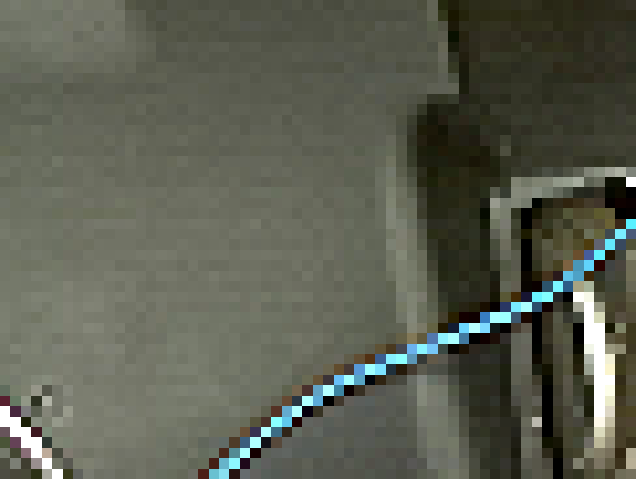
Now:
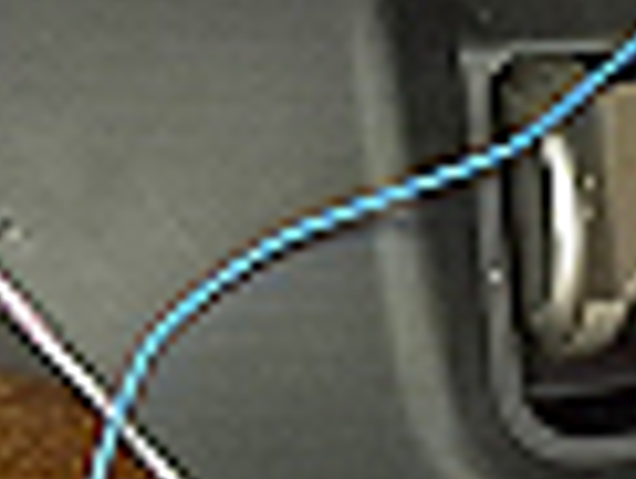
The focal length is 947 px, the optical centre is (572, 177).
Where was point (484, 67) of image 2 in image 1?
[512, 208]
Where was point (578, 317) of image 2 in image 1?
[619, 461]
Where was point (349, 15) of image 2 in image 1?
[377, 163]
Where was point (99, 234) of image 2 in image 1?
[136, 396]
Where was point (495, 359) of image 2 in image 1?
out of view
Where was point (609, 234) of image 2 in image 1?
out of view
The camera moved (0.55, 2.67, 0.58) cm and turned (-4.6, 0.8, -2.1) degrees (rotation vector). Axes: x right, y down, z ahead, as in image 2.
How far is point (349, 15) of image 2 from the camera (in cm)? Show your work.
Same point in image 1: (377, 163)
Lens distortion: small
Corrected for the turn = (377, 163) rotated by (4.6, -0.8, 2.1) degrees = (364, 79)
Shift in y = 79 - 15 = 64 px
Pixels from centre = 79 - 177 = -98 px
Depth = (focal length * move down - pixels from centre * move ahead) / shift = (947 * 2.67 - (-98) * 0.58) / 64 = (2528.49 - (-56.84)) / 64 = 2585.33 / 64 = 40.4 cm
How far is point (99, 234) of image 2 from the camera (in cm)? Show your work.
Same point in image 1: (136, 396)
Lens distortion: small
Corrected for the turn = (136, 396) rotated by (4.6, -0.8, 2.1) degrees = (120, 302)
Shift in y = 302 - 234 = 68 px
Pixels from centre = 302 - 177 = 125 px
Depth = (focal length * move down - pixels from centre * move ahead) / shift = (947 * 2.67 - 125 * 0.58) / 68 = (2528.49 - 72.5) / 68 = 2455.99 / 68 = 36.1 cm
